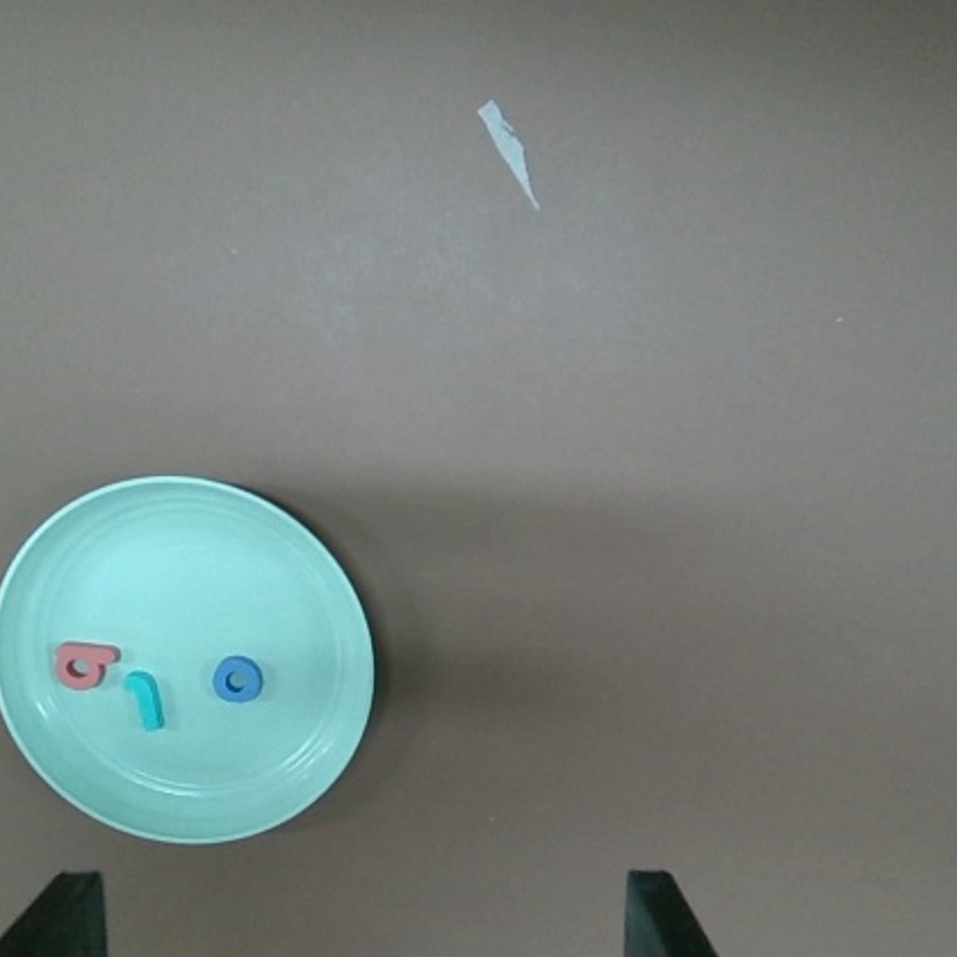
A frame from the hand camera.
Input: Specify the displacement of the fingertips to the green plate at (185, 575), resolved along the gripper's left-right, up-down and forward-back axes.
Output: left 11.6 cm, up 2.6 cm, forward 30.5 cm
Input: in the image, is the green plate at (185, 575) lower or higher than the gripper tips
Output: higher
